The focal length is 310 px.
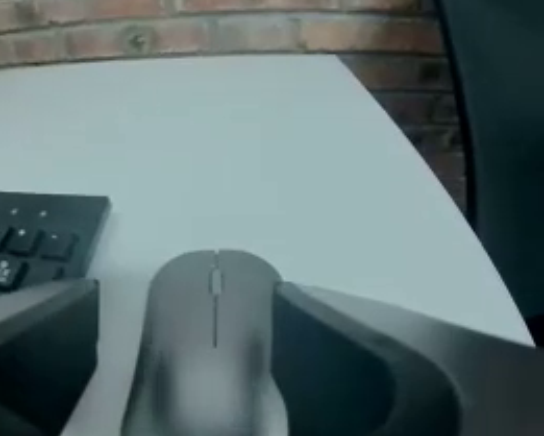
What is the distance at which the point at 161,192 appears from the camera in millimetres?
203

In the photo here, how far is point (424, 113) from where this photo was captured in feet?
1.673

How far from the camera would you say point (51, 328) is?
0.066 meters

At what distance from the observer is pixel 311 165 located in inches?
9.30

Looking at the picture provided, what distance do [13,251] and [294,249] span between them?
0.477 ft

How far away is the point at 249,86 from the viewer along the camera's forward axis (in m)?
0.331

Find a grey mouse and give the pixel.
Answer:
(207,372)

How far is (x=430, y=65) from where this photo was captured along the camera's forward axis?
1.476ft

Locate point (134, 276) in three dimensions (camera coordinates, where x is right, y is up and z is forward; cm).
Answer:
(-7.0, -3.3, 15.8)

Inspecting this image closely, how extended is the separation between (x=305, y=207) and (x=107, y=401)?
15.0 centimetres

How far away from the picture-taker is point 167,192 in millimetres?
204

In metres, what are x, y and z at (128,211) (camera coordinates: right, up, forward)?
(-0.090, 0.001, 0.188)

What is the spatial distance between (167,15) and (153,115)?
0.197 metres

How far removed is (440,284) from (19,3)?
0.589 meters

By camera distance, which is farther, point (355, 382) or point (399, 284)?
point (399, 284)

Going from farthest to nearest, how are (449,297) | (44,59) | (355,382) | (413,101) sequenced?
(413,101) → (44,59) → (449,297) → (355,382)

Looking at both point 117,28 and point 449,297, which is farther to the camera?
point 117,28

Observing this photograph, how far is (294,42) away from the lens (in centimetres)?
40.6
